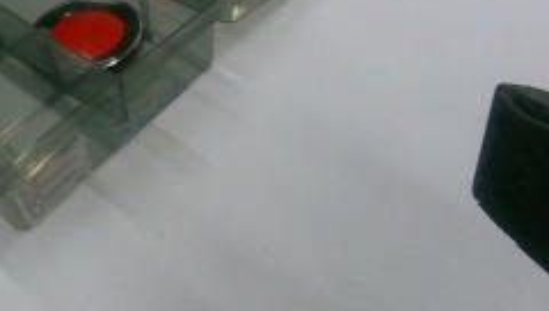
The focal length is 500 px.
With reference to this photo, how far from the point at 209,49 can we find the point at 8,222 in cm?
12.2

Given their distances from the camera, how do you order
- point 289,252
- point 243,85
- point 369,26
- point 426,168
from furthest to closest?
point 369,26 → point 243,85 → point 426,168 → point 289,252

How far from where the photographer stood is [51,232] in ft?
0.626

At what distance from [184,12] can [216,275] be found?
0.130 meters

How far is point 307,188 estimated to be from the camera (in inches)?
8.43

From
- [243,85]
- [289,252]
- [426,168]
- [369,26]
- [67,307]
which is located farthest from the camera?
[369,26]

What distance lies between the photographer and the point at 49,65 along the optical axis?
0.222 meters

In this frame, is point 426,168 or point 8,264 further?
point 426,168

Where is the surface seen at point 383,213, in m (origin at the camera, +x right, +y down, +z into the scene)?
(0.042, 0.022, 0.209)

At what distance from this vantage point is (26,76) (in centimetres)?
23.6

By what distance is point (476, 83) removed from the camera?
25.7cm

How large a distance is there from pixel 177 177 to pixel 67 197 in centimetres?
4.7

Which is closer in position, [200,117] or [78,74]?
[78,74]

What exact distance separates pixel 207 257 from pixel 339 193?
0.061 metres

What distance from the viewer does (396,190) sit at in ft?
0.708

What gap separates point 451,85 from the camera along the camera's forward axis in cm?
25.4

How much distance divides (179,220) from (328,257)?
59 mm

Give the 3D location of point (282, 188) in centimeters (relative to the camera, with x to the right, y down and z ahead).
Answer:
(0.2, 1.3, 21.3)

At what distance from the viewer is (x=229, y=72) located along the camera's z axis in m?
0.252

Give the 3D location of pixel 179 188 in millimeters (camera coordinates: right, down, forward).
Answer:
(-40, 14, 208)

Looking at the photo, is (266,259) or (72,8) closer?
(266,259)

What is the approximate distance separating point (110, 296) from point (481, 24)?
0.771 ft

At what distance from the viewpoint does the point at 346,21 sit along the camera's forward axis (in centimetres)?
28.2
